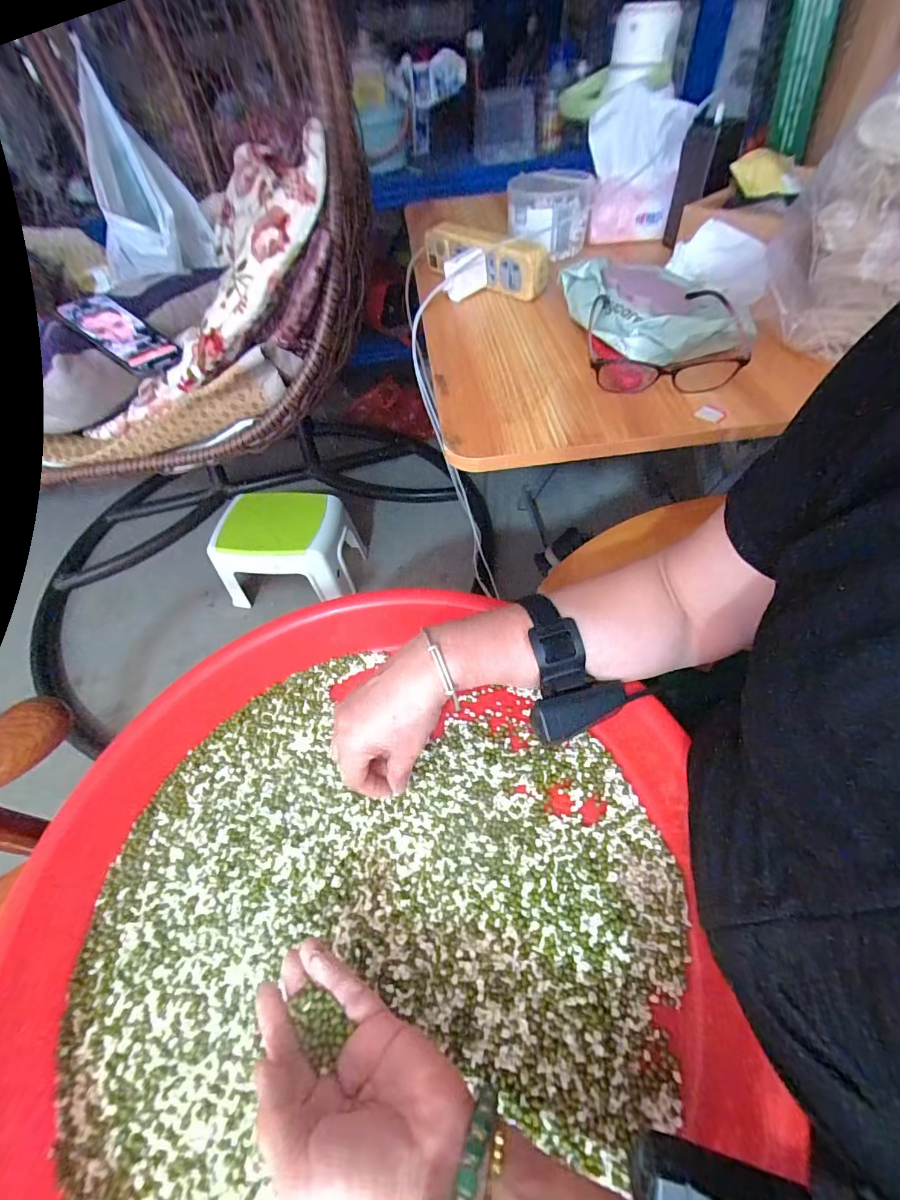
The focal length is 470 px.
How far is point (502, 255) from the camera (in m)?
0.60
